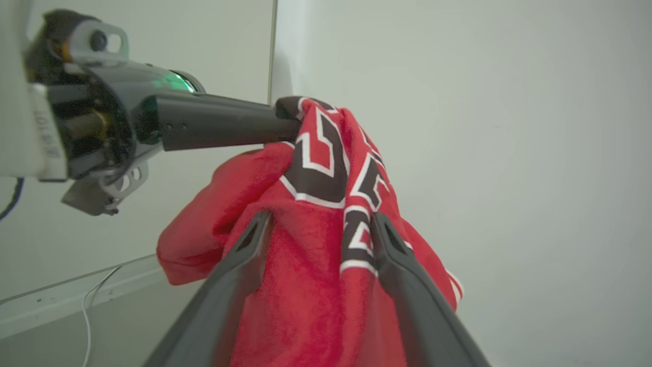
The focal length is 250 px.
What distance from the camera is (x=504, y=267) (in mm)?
560

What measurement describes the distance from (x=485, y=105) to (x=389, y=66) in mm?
283

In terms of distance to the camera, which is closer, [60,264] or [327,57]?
[60,264]

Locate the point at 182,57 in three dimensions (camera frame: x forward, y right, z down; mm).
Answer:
(680, -393, -404)

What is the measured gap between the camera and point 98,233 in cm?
60.9

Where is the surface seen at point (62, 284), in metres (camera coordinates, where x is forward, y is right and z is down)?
(0.587, -0.648, 0.202)

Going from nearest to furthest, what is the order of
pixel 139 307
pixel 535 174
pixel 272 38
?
pixel 535 174 < pixel 139 307 < pixel 272 38

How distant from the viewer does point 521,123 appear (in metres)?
0.486

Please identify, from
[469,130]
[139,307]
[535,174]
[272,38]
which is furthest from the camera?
[272,38]

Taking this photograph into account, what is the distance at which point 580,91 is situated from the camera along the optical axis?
41.0 centimetres

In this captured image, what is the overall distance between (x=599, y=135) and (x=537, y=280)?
304mm

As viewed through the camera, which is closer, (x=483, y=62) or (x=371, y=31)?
(x=483, y=62)

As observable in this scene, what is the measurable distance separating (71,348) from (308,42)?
44.17 inches

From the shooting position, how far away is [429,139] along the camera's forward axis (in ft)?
2.104

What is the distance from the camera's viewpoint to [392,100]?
0.701 metres

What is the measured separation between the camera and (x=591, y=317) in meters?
0.452

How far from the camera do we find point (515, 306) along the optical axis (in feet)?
1.824

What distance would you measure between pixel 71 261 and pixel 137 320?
214 mm

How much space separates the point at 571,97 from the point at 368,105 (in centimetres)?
48.0

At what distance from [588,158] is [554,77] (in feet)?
0.519

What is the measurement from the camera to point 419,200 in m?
0.697

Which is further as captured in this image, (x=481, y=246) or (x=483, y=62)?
(x=481, y=246)

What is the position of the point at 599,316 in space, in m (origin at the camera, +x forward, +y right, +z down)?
(0.441, 0.525, 0.216)
